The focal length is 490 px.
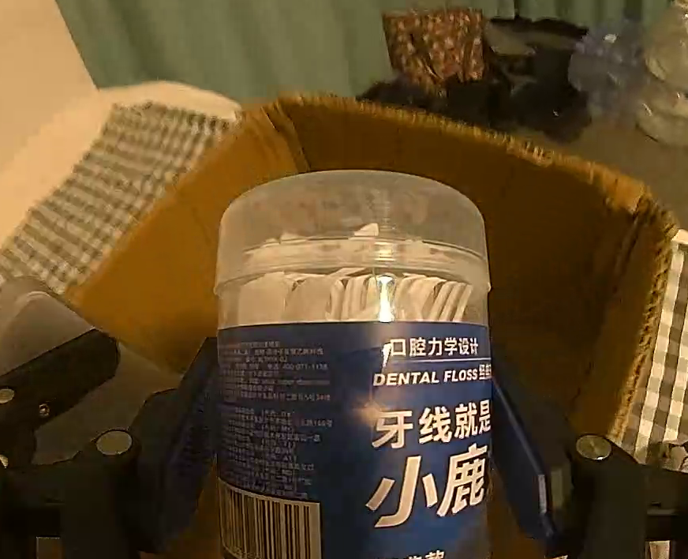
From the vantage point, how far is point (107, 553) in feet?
0.177

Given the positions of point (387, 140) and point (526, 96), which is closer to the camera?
point (387, 140)

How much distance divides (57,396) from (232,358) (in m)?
0.070

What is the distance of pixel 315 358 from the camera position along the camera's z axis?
0.267ft

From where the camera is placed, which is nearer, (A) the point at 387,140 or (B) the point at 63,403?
(B) the point at 63,403

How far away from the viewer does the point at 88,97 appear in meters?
0.604

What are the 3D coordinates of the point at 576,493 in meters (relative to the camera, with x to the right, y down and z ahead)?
(0.039, 0.038, 0.071)

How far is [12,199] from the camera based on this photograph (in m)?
0.515

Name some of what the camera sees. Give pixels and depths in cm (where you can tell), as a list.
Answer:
- clear dental floss jar [356, 404]
- phone [32, 325]
- box [585, 238]: 19.7 cm

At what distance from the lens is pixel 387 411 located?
0.079 metres

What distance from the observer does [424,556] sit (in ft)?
0.259

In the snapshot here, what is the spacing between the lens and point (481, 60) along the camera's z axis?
1437 millimetres

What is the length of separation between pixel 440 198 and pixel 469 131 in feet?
0.418

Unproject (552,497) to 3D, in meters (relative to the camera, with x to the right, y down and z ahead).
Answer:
(0.034, 0.037, 0.070)

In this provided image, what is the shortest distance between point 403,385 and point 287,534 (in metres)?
0.035

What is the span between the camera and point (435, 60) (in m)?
1.403

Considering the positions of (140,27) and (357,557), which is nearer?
(357,557)

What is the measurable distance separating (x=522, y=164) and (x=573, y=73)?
1.333m
